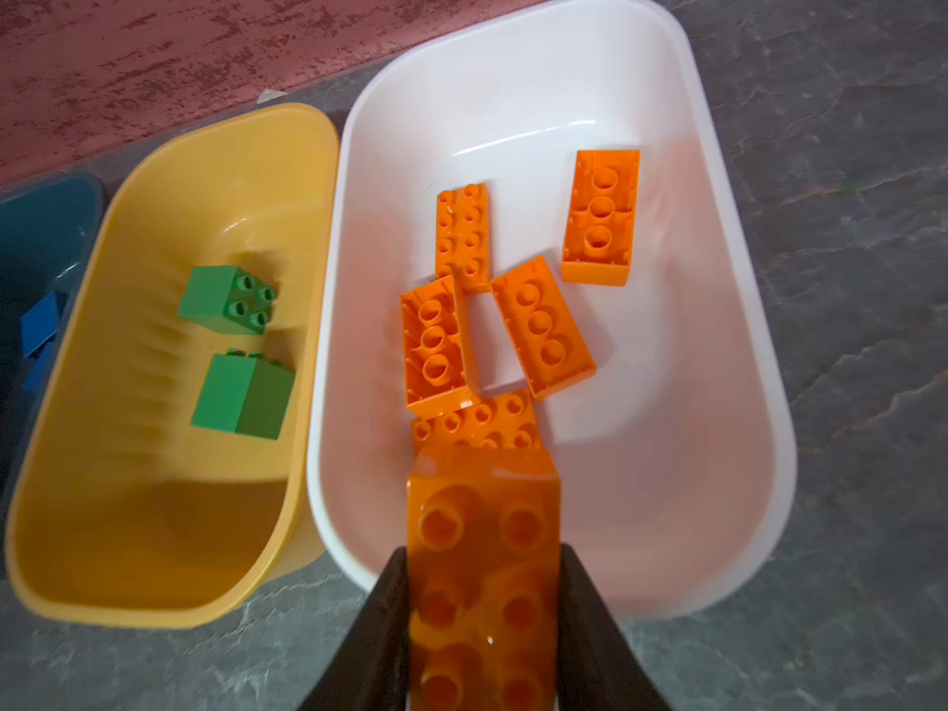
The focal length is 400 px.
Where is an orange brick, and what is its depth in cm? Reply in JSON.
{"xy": [602, 203], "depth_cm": 20.2}
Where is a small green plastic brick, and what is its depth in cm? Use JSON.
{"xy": [227, 300], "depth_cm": 23.8}
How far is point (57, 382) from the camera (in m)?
0.21
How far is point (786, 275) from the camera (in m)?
0.19
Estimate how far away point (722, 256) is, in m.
0.14
